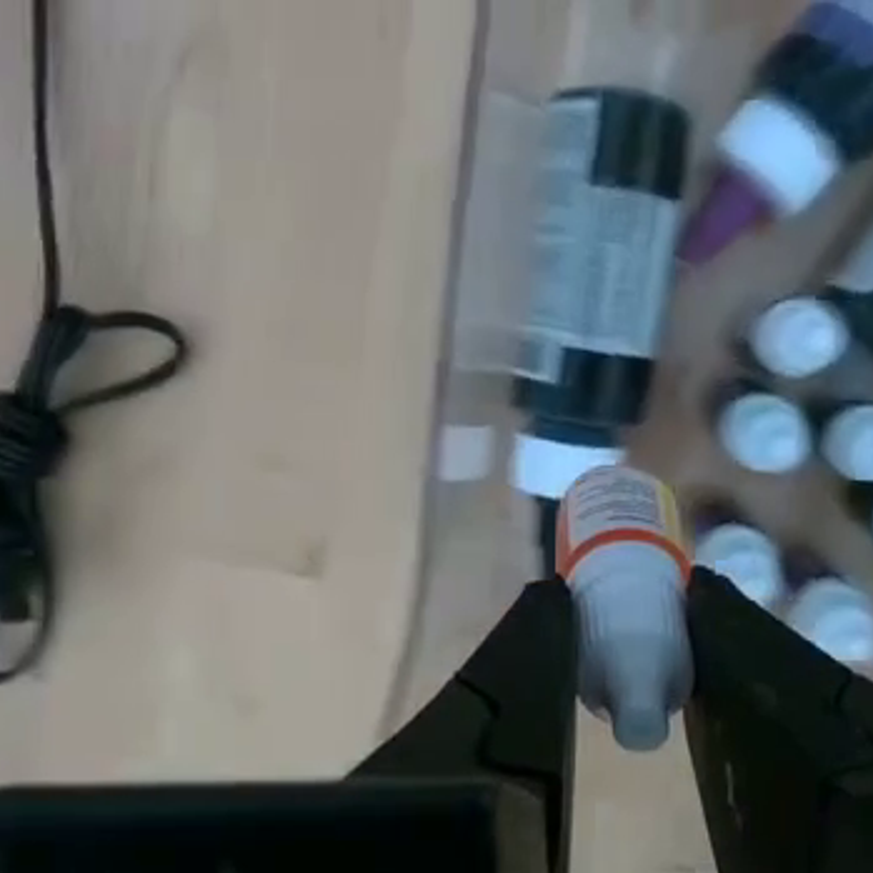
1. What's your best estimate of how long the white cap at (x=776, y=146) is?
27 millimetres
